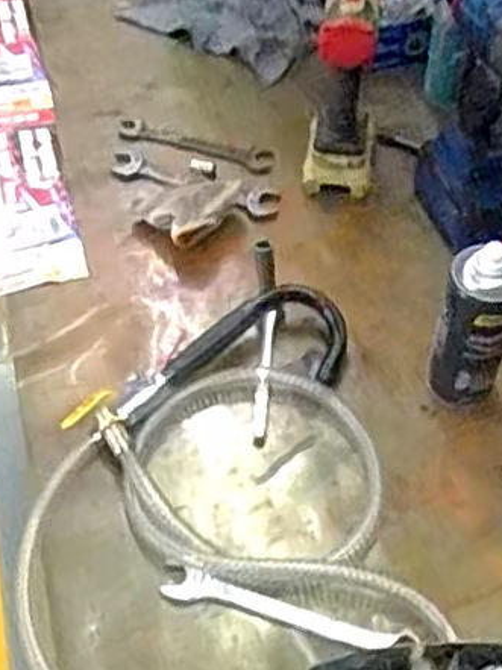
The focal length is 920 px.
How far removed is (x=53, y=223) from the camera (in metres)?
1.035

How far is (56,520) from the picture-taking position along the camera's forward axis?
2.622 ft

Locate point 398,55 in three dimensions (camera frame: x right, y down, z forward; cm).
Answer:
(19.4, -36.9, 117.8)

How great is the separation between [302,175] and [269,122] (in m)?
0.111

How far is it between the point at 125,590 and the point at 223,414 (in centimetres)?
18.5

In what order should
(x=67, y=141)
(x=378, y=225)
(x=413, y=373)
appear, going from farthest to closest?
(x=67, y=141), (x=378, y=225), (x=413, y=373)

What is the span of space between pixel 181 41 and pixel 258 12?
0.403 ft

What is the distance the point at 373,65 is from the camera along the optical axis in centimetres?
118.4

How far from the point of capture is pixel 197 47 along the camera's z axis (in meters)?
1.225

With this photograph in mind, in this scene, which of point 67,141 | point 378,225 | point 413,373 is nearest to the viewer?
point 413,373

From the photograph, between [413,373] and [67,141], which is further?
[67,141]

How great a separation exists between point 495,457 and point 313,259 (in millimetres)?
265

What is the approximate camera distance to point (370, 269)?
94.2 centimetres

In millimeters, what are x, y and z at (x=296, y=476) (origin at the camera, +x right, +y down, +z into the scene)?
(41, 126, 829)

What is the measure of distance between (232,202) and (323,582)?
1.388ft

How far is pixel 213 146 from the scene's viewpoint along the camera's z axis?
3.595 ft

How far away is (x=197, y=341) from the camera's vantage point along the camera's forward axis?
35.14 inches

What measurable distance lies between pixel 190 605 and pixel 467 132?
548 mm

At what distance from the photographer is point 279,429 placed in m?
0.858

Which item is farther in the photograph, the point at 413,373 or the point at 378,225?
the point at 378,225

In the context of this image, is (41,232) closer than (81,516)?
No

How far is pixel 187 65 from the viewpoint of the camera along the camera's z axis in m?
1.203

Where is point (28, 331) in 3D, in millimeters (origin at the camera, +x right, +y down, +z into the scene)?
(-220, -5, 919)
